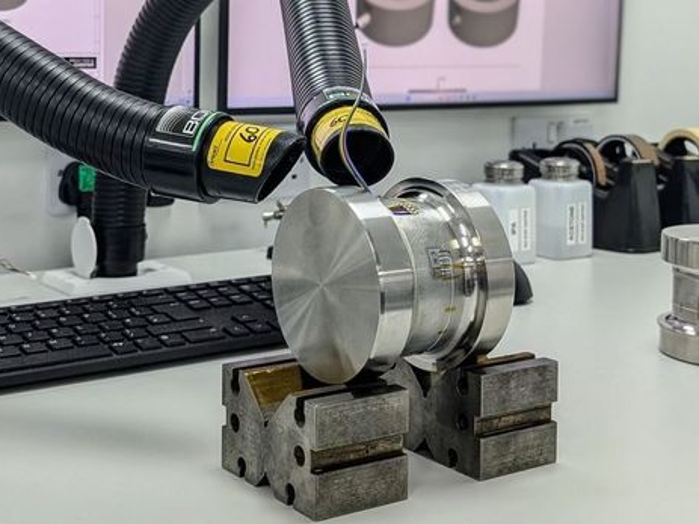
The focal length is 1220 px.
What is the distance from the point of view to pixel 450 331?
842 mm

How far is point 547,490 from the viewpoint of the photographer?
0.83m

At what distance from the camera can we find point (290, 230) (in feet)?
2.79

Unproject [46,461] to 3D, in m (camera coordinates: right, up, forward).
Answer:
(-0.22, -0.14, 0.88)

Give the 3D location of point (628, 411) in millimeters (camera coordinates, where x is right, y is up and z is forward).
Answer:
(231, -123, 998)

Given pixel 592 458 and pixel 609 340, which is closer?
pixel 592 458

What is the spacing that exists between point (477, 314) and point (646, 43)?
1.38 meters

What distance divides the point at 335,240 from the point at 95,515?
0.23 m

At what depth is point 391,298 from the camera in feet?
2.56

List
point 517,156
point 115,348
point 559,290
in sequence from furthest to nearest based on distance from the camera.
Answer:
1. point 517,156
2. point 559,290
3. point 115,348

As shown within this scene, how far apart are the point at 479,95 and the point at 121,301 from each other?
0.82 metres

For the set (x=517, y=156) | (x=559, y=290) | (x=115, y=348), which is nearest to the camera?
(x=115, y=348)

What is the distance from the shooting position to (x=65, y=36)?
144 cm

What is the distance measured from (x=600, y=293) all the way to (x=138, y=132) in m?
0.73

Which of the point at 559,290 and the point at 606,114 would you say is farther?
the point at 606,114

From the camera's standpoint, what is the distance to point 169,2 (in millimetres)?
1326

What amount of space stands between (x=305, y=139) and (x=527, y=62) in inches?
42.4

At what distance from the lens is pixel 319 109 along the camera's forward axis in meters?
0.93

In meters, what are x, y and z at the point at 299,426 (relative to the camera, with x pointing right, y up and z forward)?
(-0.03, -0.11, 0.79)

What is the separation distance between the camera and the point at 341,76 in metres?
0.97

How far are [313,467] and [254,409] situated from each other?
0.08m

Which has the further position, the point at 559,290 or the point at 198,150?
the point at 559,290

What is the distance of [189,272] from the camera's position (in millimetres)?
1516
